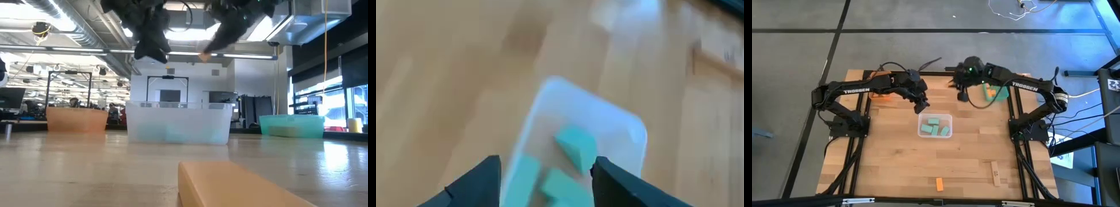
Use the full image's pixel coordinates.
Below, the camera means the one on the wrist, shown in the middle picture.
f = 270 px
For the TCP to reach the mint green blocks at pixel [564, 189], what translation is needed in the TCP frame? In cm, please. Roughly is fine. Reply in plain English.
For the jaws to reach the mint green blocks at pixel [564, 189], they need to travel 4 cm to the right, 12 cm down and 16 cm forward.
